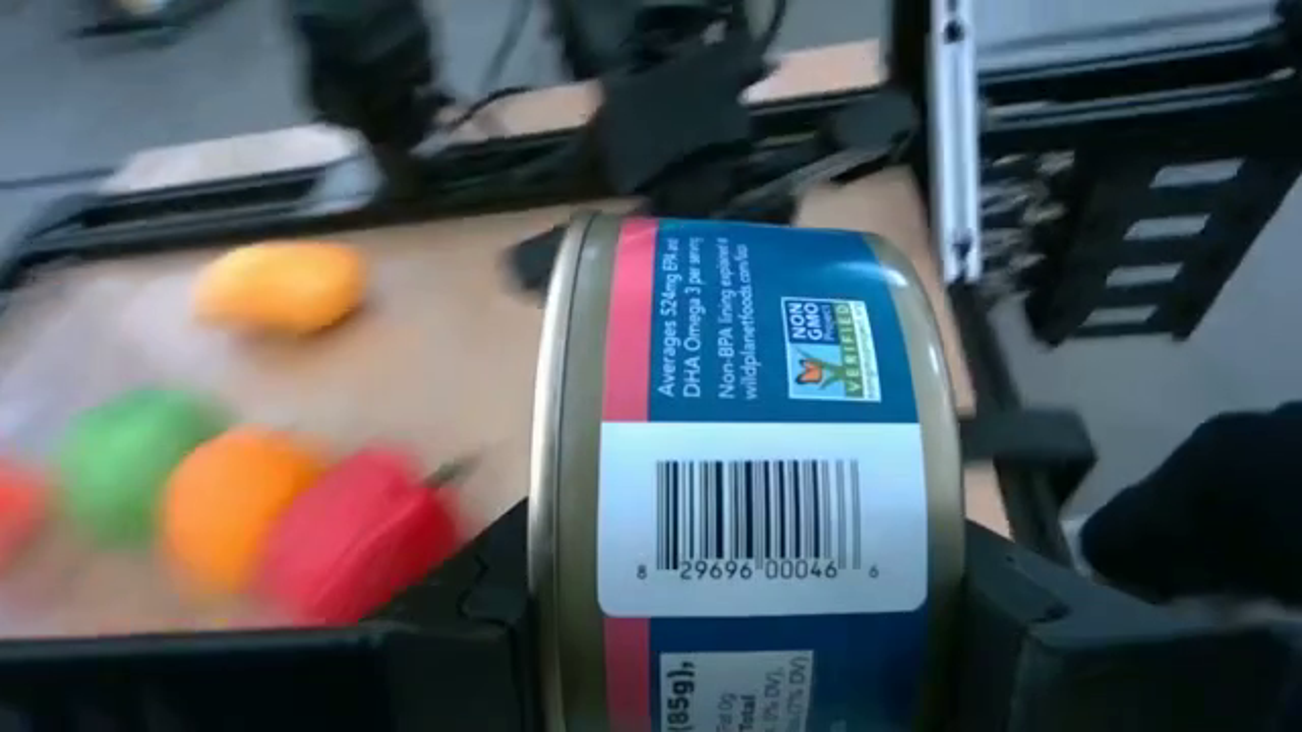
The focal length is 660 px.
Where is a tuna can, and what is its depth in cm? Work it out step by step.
Pixel: (747, 476)
Edge pixels: (531, 473), (961, 473)
Apparent size = 961 − 531 = 430 px
True size ≈ 4.7 cm
Depth = focal length × true size ÷ apparent size = 660 × 4.7 ÷ 430 = 7.2 cm
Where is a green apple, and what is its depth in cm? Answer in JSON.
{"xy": [129, 440], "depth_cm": 31.3}
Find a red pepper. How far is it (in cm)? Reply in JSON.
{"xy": [363, 535], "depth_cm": 26.0}
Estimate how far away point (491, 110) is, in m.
0.577
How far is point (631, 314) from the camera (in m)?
0.077
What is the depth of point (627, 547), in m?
0.068
